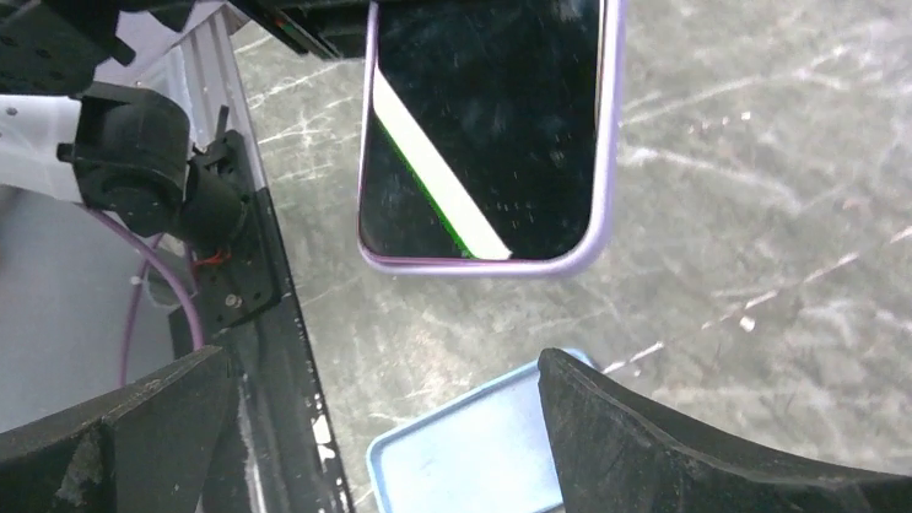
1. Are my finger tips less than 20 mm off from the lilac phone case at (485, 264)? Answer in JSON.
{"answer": false}
